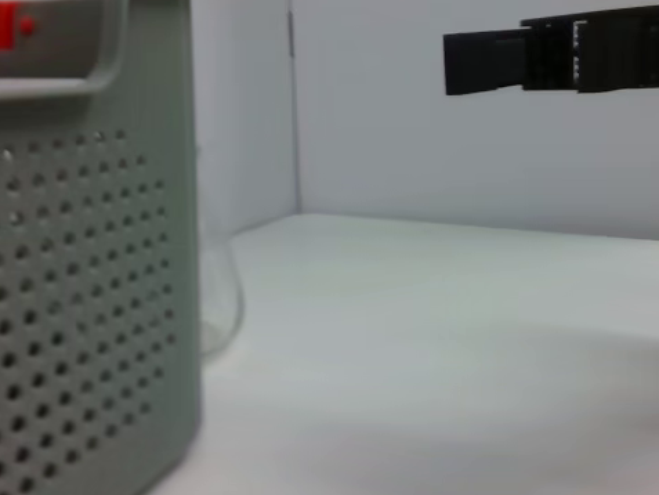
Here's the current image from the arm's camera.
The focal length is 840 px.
please estimate depth for the spot at pixel [15, 394]
(1) 2.8 inches
(2) 5.4 inches
(3) 10.2 inches
=> (3) 10.2 inches
how far away is the spot at pixel [123, 274] from the spot at pixel [370, 25]
(1) 22.3 inches
(2) 5.5 inches
(3) 45.1 inches
(4) 11.1 inches
=> (1) 22.3 inches
Of the spot at pixel [370, 25] and the spot at pixel [194, 331], which is a longer way from the camera?
(1) the spot at pixel [194, 331]
(2) the spot at pixel [370, 25]
=> (2) the spot at pixel [370, 25]
What distance separates the spot at pixel [21, 58] from the camera?
(1) 7.9 inches
(2) 32.7 inches
(3) 3.9 inches
(4) 16.1 inches
=> (4) 16.1 inches
